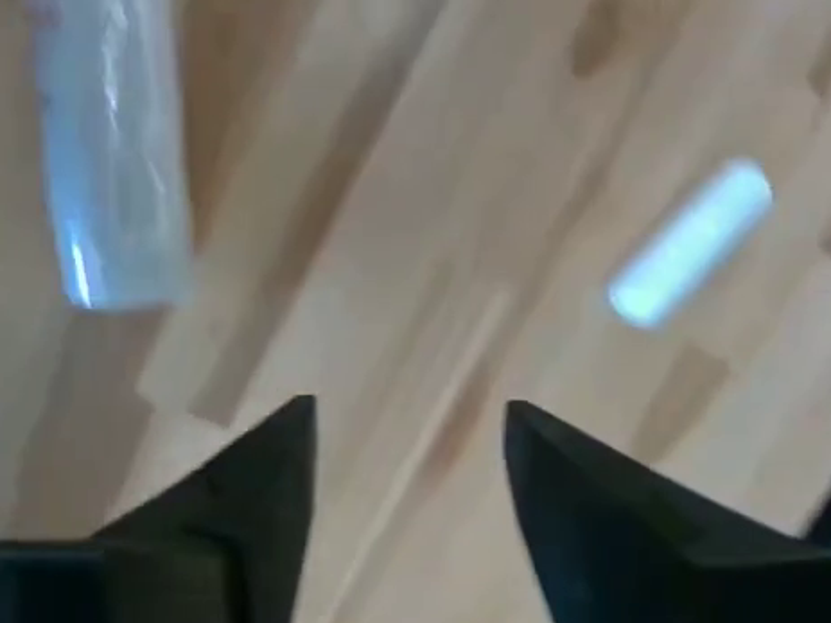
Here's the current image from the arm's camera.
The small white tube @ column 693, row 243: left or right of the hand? right
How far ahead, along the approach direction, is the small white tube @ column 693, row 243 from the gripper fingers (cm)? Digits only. 16.0
